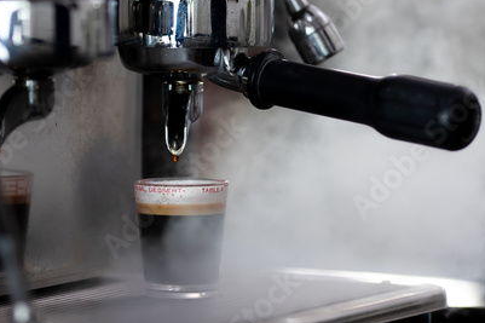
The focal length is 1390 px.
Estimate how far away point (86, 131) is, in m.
0.802
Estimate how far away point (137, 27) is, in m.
0.676
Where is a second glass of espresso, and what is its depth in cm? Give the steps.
Location: (182, 235)
Edges: (179, 178), (183, 298)
Span in pixels = √((183 - 179)² + (298 - 178)²) = 120 px
Physical span ≈ 6.5 cm
Distance from the camera = focal length × physical span / span in pixels = 1390 × 6.5 / 120 = 75.3 cm
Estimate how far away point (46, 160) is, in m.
0.766
